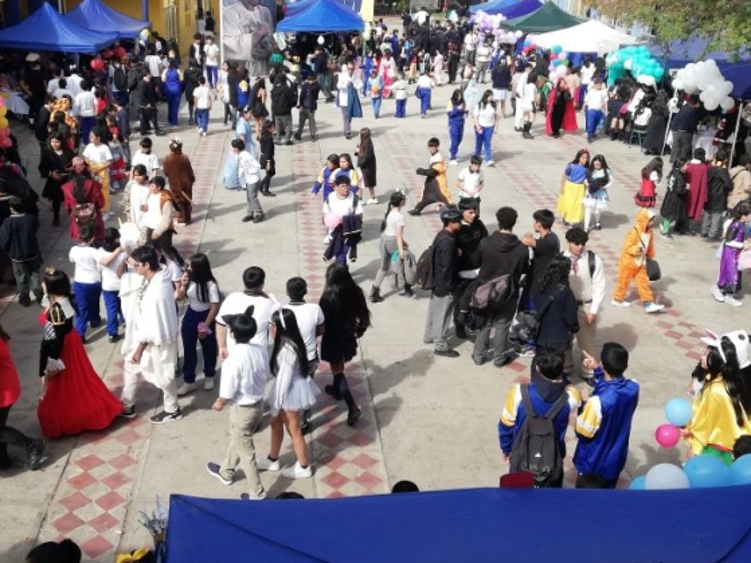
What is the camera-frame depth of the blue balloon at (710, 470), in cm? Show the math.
Edge pixels: (684, 470), (730, 470)
Actual size parallel to the image plane ≈ 25.6 cm
Size in the image = 730 − 684 = 46 px
Focal length ≈ 840 px
Depth = focal length × actual size / size in the image = 840 × 25.6 / 46 = 467.5 cm
